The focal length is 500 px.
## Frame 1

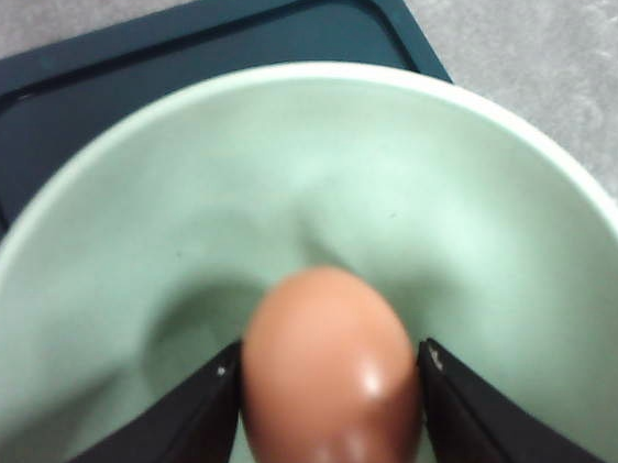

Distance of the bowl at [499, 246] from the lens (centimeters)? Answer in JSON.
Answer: {"estimate_cm": 13.0}
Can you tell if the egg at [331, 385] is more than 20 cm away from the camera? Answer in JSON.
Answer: {"estimate": false}
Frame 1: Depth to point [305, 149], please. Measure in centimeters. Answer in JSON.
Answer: {"estimate_cm": 12.5}
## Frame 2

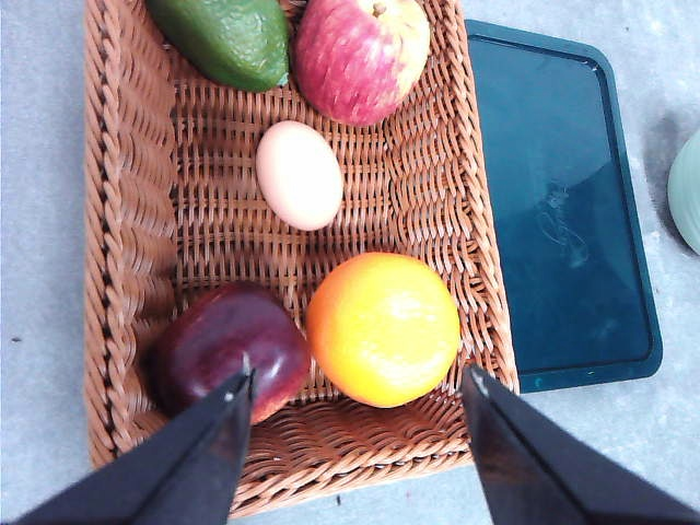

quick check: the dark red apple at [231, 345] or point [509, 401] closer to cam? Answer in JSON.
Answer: {"estimate": "point [509, 401]"}
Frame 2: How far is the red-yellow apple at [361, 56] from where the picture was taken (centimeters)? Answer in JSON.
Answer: {"estimate_cm": 24.9}
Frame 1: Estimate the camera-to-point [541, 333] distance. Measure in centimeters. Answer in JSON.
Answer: {"estimate_cm": 12.5}
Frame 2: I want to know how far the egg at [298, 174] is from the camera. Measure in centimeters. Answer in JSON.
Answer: {"estimate_cm": 25.1}
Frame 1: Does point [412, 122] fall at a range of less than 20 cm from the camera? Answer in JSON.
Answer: {"estimate": true}
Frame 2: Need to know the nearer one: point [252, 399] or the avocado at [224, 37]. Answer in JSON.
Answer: {"estimate": "point [252, 399]"}
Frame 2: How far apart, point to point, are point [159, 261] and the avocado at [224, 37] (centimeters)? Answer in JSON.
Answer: {"estimate_cm": 11.4}
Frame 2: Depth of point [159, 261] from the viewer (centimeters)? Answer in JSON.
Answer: {"estimate_cm": 23.9}
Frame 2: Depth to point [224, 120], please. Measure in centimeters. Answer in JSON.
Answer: {"estimate_cm": 28.3}
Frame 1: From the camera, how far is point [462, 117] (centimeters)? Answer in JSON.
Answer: {"estimate_cm": 11.5}
